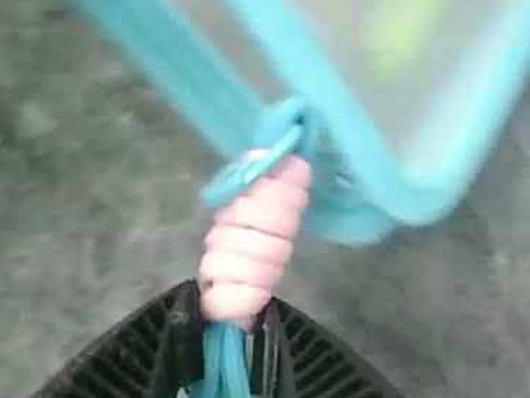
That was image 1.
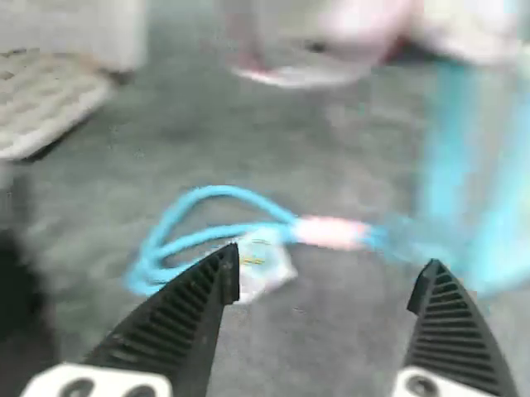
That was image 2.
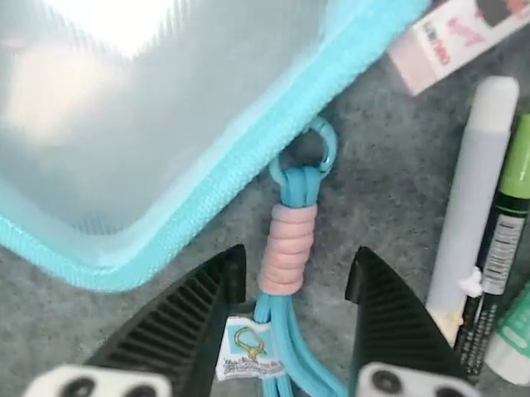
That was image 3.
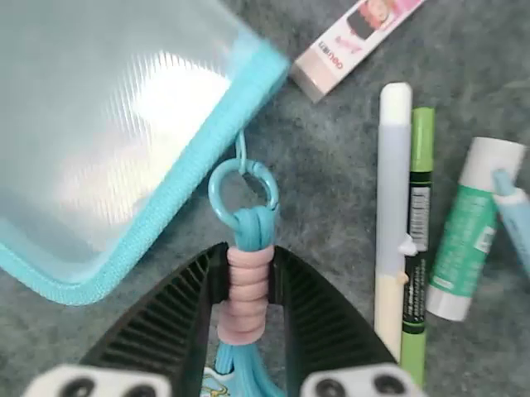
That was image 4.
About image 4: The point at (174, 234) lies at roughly 17.1 cm from the camera.
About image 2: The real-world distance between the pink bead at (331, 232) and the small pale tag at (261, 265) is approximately 4.3 cm.
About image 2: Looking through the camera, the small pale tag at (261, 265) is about 19.5 cm away.
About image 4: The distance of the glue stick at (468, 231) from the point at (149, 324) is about 13.6 cm.
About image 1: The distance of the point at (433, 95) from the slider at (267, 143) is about 7.4 cm.
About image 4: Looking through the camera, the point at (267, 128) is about 16.0 cm away.
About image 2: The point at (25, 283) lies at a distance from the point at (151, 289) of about 6.0 cm.
